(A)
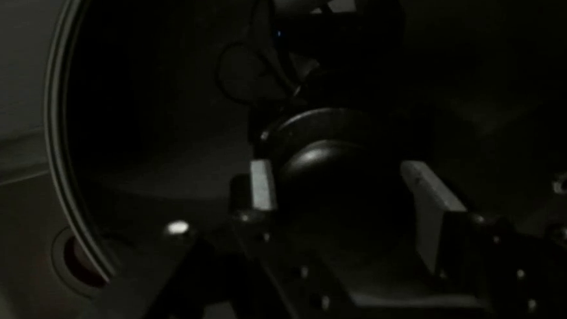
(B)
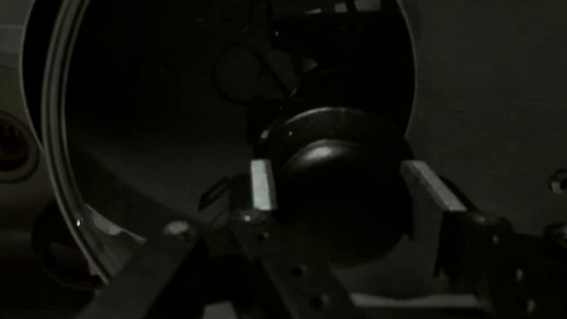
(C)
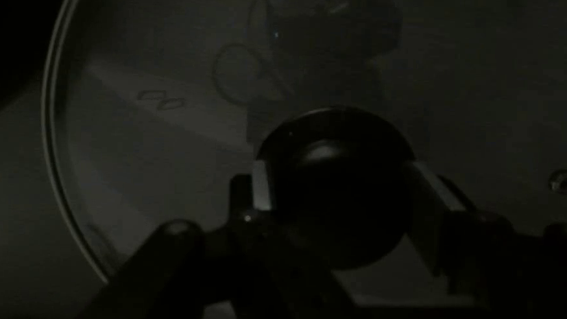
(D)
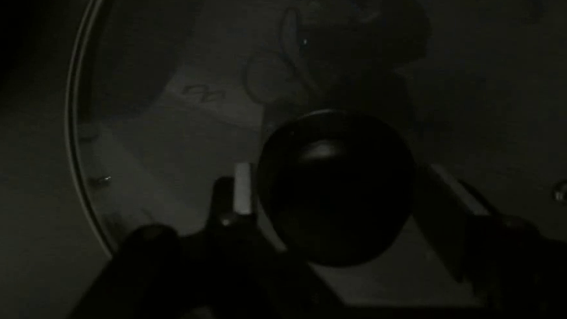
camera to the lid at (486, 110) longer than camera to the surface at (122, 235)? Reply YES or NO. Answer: NO
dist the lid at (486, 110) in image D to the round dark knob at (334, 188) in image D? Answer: 84 mm
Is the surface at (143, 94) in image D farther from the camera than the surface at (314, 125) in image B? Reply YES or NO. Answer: YES
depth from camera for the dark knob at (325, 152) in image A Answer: 159 mm
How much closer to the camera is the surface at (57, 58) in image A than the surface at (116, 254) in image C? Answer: 51 mm
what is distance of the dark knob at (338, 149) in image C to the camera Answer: 159 mm
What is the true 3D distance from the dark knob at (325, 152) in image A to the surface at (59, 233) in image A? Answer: 559 mm
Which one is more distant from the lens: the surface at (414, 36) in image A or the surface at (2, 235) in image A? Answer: the surface at (2, 235) in image A
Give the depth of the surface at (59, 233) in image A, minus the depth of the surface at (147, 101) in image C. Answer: 352 mm
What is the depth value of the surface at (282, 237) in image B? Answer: 117 mm
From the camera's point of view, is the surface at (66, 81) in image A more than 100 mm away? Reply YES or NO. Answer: YES
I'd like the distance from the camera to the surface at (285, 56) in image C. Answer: 251 mm
